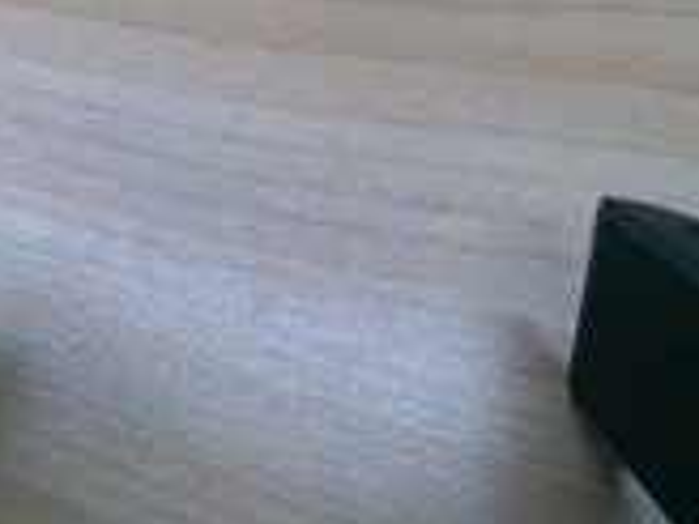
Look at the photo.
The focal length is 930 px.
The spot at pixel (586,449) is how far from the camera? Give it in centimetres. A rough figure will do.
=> 11 cm
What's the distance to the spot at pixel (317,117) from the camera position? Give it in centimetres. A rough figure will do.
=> 12 cm
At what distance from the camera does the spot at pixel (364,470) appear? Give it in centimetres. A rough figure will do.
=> 10 cm
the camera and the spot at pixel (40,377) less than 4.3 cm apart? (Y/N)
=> N
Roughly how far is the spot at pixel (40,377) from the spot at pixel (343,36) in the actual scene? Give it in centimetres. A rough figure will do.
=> 6 cm
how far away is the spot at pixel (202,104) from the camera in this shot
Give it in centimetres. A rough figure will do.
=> 12 cm
